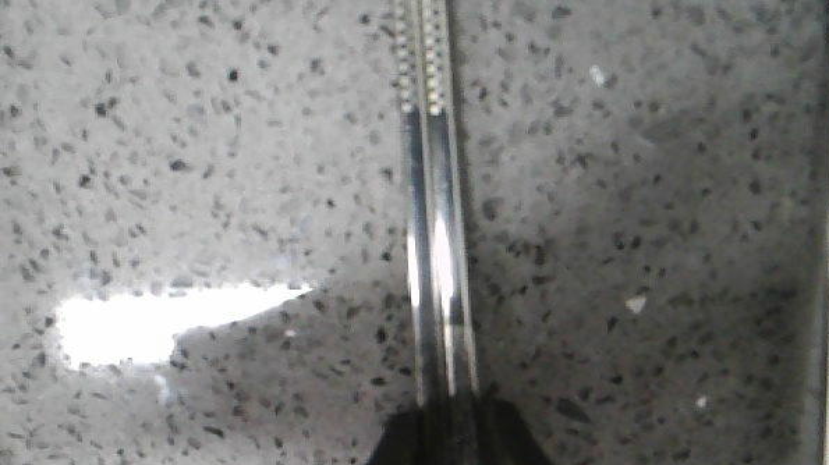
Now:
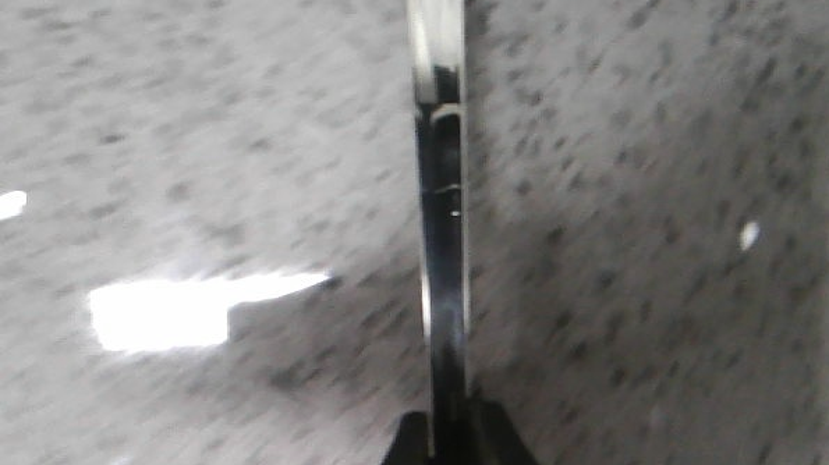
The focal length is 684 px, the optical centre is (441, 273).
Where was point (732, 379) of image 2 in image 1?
out of view
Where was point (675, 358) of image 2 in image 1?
out of view
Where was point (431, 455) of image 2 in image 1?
on the gripper
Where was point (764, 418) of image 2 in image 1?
out of view
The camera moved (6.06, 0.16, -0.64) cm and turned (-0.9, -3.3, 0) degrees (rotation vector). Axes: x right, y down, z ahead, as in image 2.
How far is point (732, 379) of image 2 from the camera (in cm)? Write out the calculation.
Match in image 1: out of view, so can't triangulate
Depth ≈ 12.4 cm
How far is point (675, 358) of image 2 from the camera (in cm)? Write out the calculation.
Match in image 1: out of view, so can't triangulate
Depth ≈ 12.3 cm
